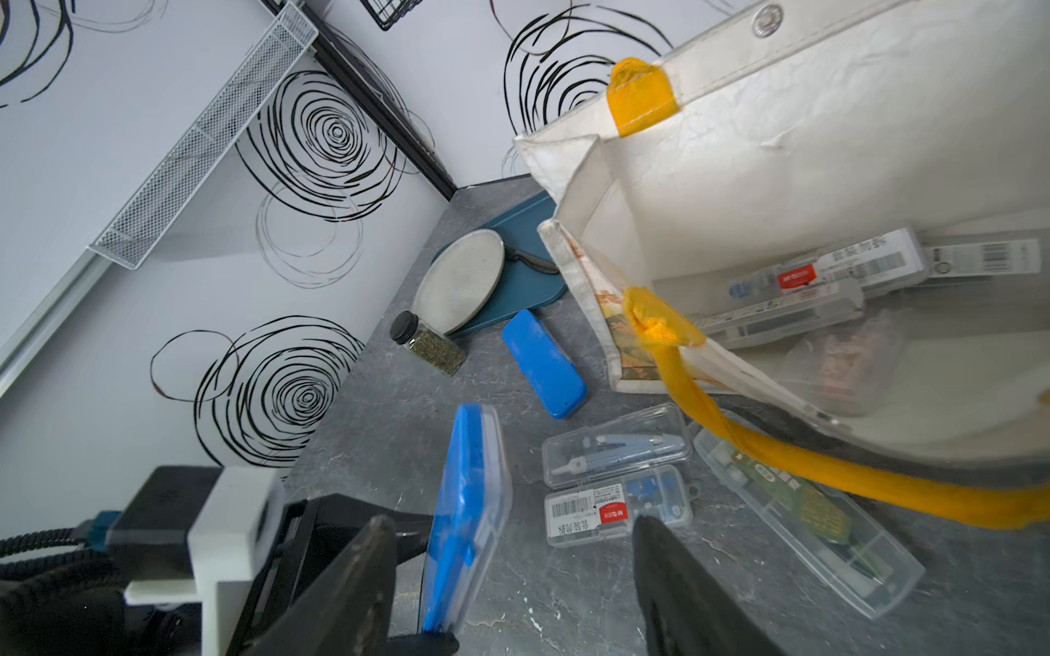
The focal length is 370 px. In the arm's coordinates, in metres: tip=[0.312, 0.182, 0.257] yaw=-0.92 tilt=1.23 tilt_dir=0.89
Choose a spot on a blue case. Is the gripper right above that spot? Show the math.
Blue case: at (552, 374)
Where the gripper would land: (710, 612)
Error right in the picture ≈ -0.101 m
Error up in the picture ≈ 0.205 m
Picture right, in the arm's axes = (cos(yaw), sin(yaw)) = (cos(-0.92), sin(-0.92)) = (0.606, -0.796)
Picture up, in the arm's axes = (-sin(yaw), cos(yaw)) = (0.796, 0.606)
Move = error right × picture right + error up × picture up = -0.101 × (0.606, -0.796) + 0.205 × (0.796, 0.606) = (0.102, 0.205) m
Goal = tip + move = (0.312, 0.182) + (0.102, 0.205) = (0.414, 0.387) m
Length of the move = √(0.102² + 0.205²) = 0.229 m
Lined up (within 0.02 m)? 0.229 ≥ 0.02, so no
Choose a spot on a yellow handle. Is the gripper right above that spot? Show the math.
Yellow handle: at (658, 315)
Where the gripper would land: (710, 612)
Error right in the picture ≈ 0.044 m, ignoring height (the point only appears left of the landing spot because of the viewpoint)
Error up in the picture ≈ 0.082 m
Picture right, in the arm's axes = (cos(yaw), sin(yaw)) = (cos(-0.92), sin(-0.92)) = (0.606, -0.796)
Picture up, in the arm's axes = (-sin(yaw), cos(yaw)) = (0.796, 0.606)
Move = error right × picture right + error up × picture up = 0.044 × (0.606, -0.796) + 0.082 × (0.796, 0.606) = (0.092, 0.015) m
Goal = tip + move = (0.312, 0.182) + (0.092, 0.015) = (0.404, 0.197) m
Length of the move = √(0.092² + 0.015²) = 0.093 m
Lined up (within 0.02 m)? 0.093 ≥ 0.02, so no
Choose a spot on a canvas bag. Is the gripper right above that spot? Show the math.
Canvas bag: at (855, 124)
Where the gripper would land: (710, 612)
Error right in the picture ≈ 0.164 m
Error up in the picture ≈ 0.187 m
Picture right, in the arm's axes = (cos(yaw), sin(yaw)) = (cos(-0.92), sin(-0.92)) = (0.606, -0.796)
Picture up, in the arm's axes = (-sin(yaw), cos(yaw)) = (0.796, 0.606)
Move = error right × picture right + error up × picture up = 0.164 × (0.606, -0.796) + 0.187 × (0.796, 0.606) = (0.248, -0.017) m
Goal = tip + move = (0.312, 0.182) + (0.248, -0.017) = (0.560, 0.165) m
Length of the move = √(0.248² + (-0.017)²) = 0.249 m
Lined up (within 0.02 m)? 0.249 ≥ 0.02, so no
